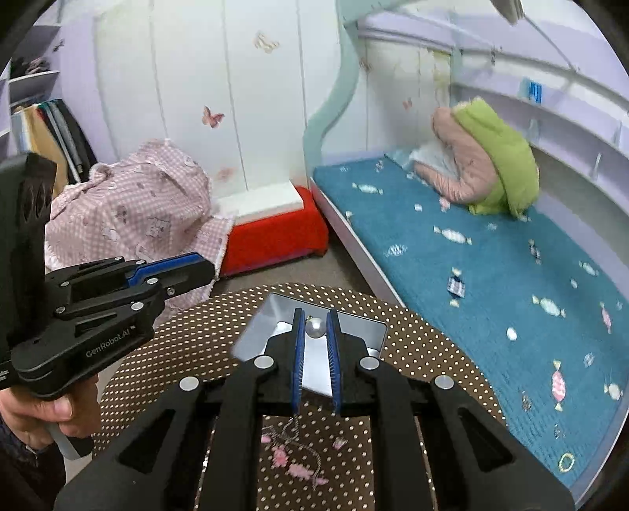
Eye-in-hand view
Distance (pixel (304, 158), pixel (300, 270)) (m)	0.7
Distance (pixel (379, 331), pixel (392, 109)) (m)	1.6
Distance (pixel (485, 356), pixel (211, 312)) (m)	0.7
pixel (392, 109) camera distance (m)	1.3
foreground pick, pixel (379, 331) vs pixel (485, 356)	pixel (379, 331)
nearer the camera, pixel (304, 158) or pixel (211, 312)	pixel (211, 312)
depth to pixel (300, 270) (m)	1.4
